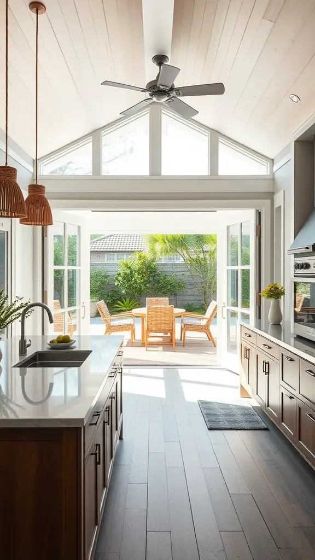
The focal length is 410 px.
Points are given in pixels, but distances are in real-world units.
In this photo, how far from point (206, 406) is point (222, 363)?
61.8 inches

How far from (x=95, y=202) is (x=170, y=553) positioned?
145 inches

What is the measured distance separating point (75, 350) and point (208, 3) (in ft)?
8.16

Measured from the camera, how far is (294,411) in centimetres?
271

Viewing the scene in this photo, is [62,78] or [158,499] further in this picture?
[62,78]

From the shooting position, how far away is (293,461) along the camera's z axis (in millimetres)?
2887

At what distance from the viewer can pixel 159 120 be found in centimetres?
479

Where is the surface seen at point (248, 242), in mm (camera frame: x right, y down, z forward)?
(1095, -453, 4949)

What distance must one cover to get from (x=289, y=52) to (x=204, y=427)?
9.93ft

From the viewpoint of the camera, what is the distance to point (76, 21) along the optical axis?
9.42 feet

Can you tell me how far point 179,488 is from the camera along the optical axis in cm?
253

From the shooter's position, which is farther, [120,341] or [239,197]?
[239,197]

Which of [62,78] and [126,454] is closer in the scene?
[126,454]

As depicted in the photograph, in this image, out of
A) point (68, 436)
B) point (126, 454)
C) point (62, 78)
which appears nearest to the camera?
point (68, 436)

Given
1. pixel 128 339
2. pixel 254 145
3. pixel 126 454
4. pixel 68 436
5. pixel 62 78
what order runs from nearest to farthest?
pixel 68 436, pixel 126 454, pixel 62 78, pixel 254 145, pixel 128 339

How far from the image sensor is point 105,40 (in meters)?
3.24

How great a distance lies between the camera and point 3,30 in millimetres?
2740

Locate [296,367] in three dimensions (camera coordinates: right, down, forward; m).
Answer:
(0.91, 0.58, 2.69)

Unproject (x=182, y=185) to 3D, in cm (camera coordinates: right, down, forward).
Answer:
(29, -110, 477)

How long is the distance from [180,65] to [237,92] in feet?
1.94

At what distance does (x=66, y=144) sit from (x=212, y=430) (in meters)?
3.49

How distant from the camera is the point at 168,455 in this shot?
9.80 ft

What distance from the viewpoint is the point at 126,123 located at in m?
4.82
